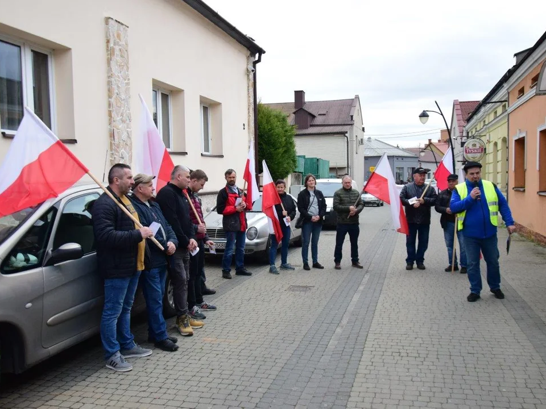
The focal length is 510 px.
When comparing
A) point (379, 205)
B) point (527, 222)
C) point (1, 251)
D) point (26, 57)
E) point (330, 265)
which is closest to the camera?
point (1, 251)

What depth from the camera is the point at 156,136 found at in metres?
6.42

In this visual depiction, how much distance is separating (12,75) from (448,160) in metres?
8.37

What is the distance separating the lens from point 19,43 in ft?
26.6

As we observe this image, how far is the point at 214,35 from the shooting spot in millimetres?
14526

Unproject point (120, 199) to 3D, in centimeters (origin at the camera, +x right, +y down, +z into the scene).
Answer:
(-146, -5, 488)

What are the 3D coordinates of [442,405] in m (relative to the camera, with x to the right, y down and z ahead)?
(1.33, 1.58, 3.96)

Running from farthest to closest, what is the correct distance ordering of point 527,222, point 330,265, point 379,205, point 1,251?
point 379,205, point 527,222, point 330,265, point 1,251

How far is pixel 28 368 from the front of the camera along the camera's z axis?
4145mm

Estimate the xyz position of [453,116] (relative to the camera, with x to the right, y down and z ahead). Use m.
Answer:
(16.22, -7.94, 45.43)

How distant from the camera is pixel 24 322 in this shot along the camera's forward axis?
13.2 feet

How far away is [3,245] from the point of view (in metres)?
4.00

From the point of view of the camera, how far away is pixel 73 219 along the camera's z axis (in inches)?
189

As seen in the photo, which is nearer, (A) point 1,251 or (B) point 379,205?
(A) point 1,251

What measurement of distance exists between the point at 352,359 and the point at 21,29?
22.1 feet

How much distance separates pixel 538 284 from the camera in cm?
827

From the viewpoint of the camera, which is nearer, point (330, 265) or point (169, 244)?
point (169, 244)

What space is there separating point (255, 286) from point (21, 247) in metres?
4.80

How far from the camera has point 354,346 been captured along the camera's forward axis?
214 inches

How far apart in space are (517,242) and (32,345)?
12673 mm

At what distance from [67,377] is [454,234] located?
7.24 metres

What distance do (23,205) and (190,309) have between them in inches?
115
